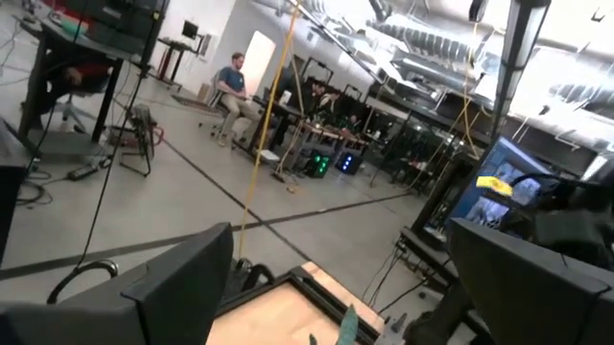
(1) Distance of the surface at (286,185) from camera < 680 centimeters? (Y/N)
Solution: Y.
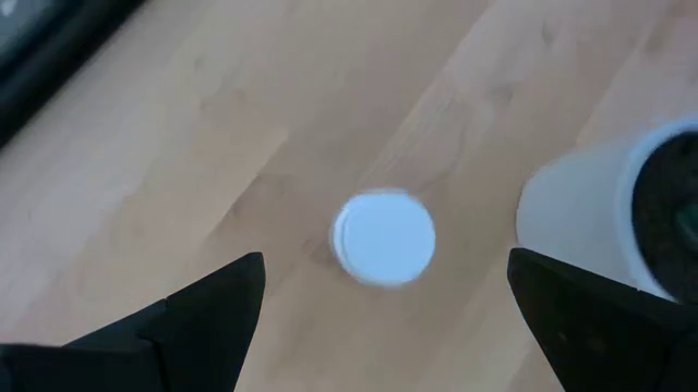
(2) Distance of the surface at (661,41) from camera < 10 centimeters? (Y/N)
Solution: N.
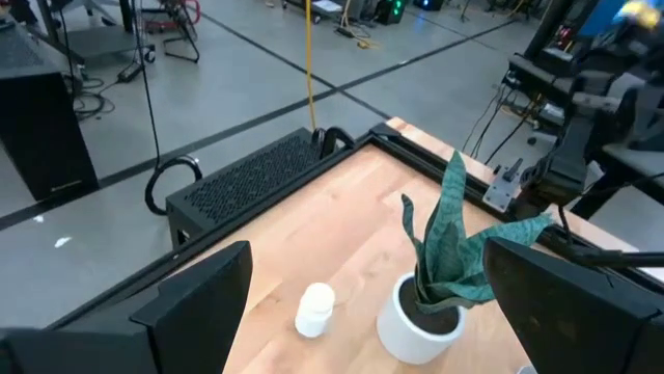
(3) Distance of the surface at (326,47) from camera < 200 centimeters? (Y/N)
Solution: N.
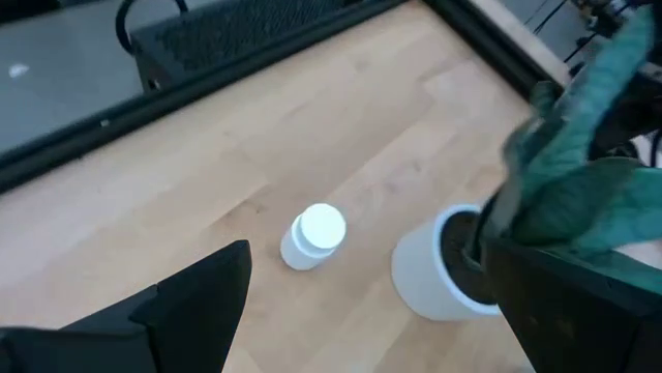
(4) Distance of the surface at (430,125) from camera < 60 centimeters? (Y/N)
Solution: Y.
